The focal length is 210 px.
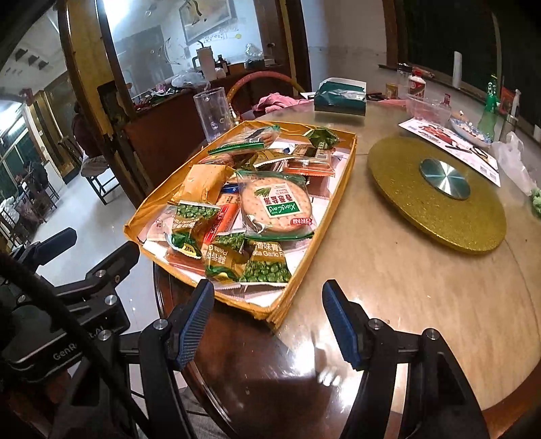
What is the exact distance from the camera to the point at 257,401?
145 mm

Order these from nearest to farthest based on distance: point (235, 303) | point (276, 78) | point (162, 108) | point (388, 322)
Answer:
point (235, 303)
point (388, 322)
point (162, 108)
point (276, 78)

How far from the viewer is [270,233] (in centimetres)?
19.1

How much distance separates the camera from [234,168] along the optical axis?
27.8 cm

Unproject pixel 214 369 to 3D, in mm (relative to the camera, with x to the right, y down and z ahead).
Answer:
(-55, 142, 170)

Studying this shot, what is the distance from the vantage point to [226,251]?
0.183 metres

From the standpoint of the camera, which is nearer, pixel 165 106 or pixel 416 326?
pixel 416 326

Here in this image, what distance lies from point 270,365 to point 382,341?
0.145 m

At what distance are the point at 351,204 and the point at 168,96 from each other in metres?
1.232

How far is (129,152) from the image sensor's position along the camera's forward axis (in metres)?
0.951

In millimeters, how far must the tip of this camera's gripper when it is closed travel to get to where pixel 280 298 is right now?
18

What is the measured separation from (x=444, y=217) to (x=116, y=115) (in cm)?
142.2

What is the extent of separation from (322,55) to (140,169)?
5.882 feet

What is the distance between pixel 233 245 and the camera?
177 mm

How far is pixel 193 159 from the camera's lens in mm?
305

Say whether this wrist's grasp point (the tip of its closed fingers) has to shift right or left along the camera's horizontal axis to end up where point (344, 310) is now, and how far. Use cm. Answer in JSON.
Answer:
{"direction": "right", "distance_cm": 3.4}

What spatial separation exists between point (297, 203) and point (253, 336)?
0.474 feet

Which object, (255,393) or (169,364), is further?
(255,393)

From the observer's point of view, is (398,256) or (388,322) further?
(398,256)

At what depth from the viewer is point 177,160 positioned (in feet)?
3.764

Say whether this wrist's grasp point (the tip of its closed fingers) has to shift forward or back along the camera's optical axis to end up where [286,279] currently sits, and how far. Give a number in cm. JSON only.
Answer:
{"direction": "forward", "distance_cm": 5.4}

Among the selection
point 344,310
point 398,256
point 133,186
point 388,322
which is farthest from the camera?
point 133,186

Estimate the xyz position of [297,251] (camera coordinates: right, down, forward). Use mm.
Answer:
(29, 23, 211)

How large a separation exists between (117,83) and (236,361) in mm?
1316

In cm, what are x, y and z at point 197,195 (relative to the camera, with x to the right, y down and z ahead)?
(-7.9, -3.7, 22.3)

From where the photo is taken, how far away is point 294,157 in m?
0.247

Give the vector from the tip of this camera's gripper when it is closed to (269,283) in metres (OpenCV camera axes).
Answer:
(0.000, 0.011, 0.045)
